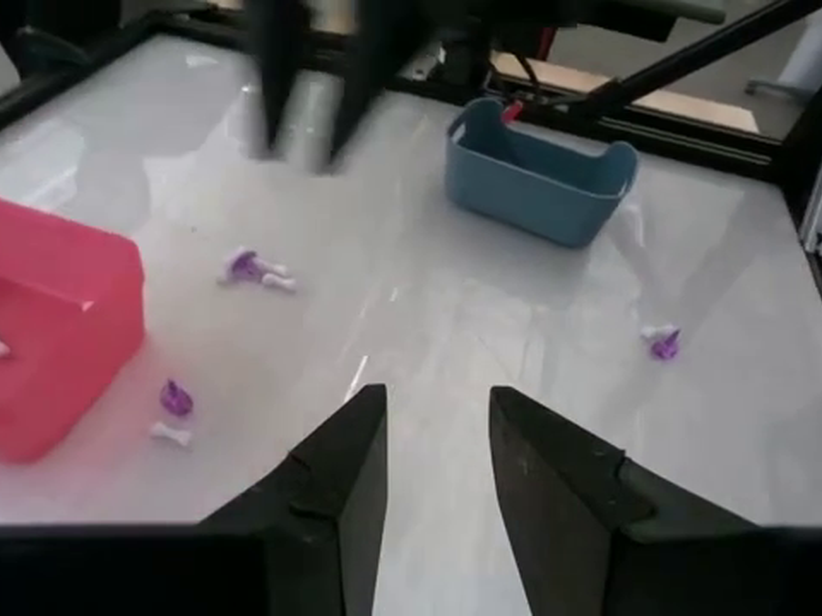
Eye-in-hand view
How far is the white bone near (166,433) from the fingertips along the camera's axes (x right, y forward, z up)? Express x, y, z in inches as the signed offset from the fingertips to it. (-5.3, 7.8, -1.9)
